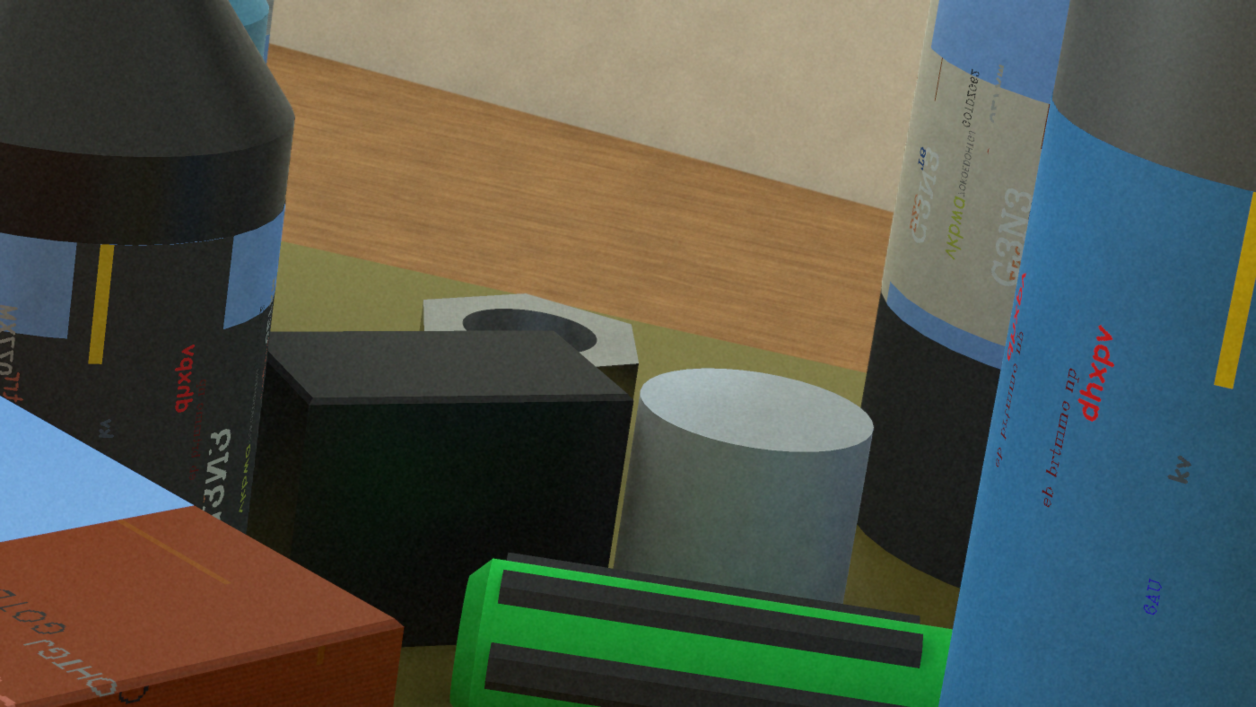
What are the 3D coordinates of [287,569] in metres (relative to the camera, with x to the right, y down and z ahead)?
(-0.037, 0.023, 0.399)

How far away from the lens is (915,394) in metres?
0.633

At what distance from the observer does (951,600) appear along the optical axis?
62.5 centimetres

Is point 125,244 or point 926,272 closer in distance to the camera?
point 125,244

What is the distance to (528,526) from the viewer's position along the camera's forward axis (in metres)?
0.573

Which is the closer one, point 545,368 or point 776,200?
point 545,368

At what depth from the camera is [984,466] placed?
477 mm

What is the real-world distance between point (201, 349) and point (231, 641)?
0.138m

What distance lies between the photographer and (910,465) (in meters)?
0.636

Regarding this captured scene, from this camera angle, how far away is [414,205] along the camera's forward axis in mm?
3928

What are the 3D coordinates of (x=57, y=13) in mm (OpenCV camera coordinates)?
(-77, -46, 498)

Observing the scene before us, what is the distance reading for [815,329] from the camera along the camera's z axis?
12.179ft

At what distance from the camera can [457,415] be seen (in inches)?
22.09

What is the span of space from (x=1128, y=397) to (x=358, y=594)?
159 millimetres

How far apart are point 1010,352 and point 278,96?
0.117 m

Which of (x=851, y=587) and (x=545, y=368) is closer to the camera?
(x=545, y=368)

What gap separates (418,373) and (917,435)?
106 millimetres
